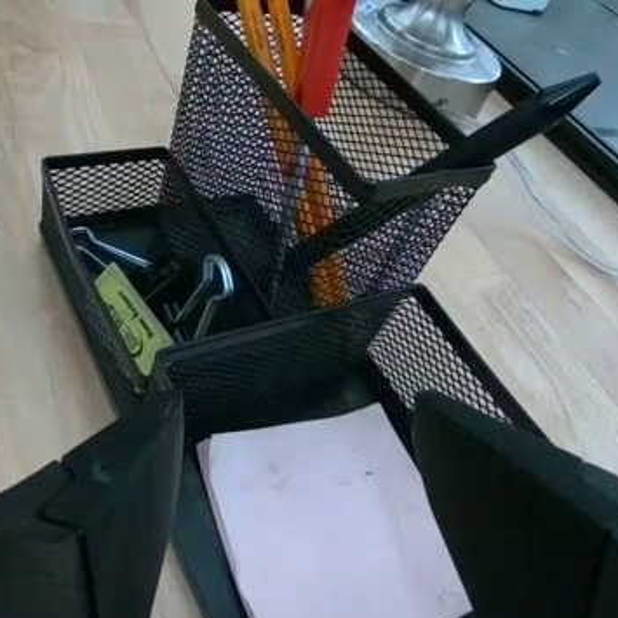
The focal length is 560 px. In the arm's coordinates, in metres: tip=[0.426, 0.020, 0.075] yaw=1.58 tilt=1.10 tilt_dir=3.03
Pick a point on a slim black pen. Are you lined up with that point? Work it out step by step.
Slim black pen: pixel (519, 115)
Spot straight below the gripper: (214, 553)
Error right in the image ≈ 0.052 m
Error up in the image ≈ 0.073 m
Image right, in the arm's axes = (cos(yaw), sin(yaw)) = (cos(1.58), sin(1.58)) = (-0.009, 1.000)
Image up, in the arm's axes = (-sin(yaw), cos(yaw)) = (-1.000, -0.009)
Move = error right × image right + error up × image up = 0.052 × (-0.009, 1.000) + 0.073 × (-1.000, -0.009) = (-0.073, 0.051) m
Target = tip + move = (0.426, 0.020) + (-0.073, 0.051) = (0.353, 0.071) m
Distance to move = √((-0.073)² + 0.051²) = 0.089 m
Lined up (within 0.02 m)? 0.089 ≥ 0.02, so no
